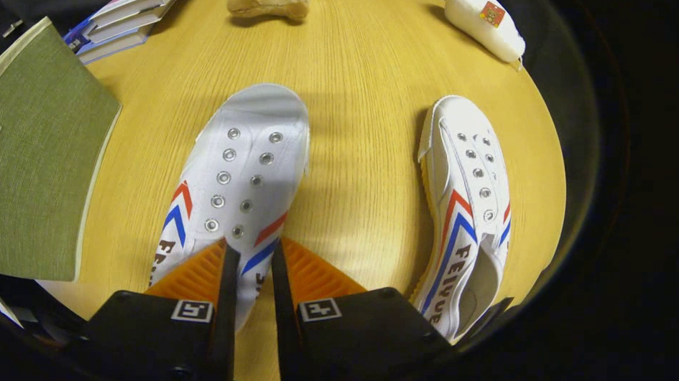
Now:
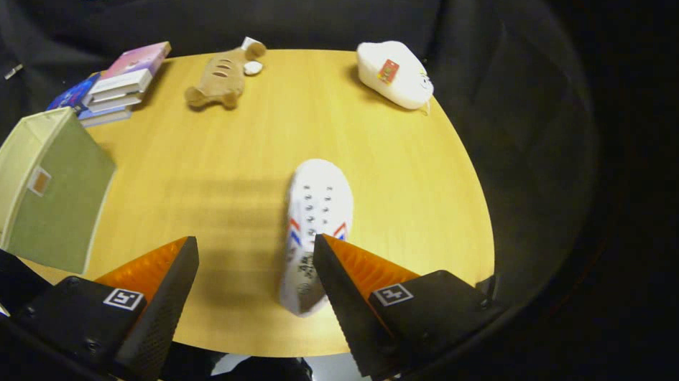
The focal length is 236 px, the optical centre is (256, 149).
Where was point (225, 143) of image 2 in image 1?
[300, 66]
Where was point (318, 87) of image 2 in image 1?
[402, 17]
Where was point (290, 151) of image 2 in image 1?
[402, 84]
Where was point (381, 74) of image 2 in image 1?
[484, 15]
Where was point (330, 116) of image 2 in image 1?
[431, 49]
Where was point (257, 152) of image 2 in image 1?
[355, 81]
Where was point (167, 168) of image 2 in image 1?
[203, 103]
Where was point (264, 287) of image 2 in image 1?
hidden
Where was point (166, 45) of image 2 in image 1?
out of view
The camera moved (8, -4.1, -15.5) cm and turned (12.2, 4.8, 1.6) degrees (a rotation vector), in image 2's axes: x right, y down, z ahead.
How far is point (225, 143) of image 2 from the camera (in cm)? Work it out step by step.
In image 1: (300, 66)
Lens distortion: too large to triangulate
Depth ≈ 42.0 cm
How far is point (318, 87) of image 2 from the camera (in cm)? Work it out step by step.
In image 1: (402, 17)
Lens distortion: too large to triangulate
Depth ≈ 51.7 cm
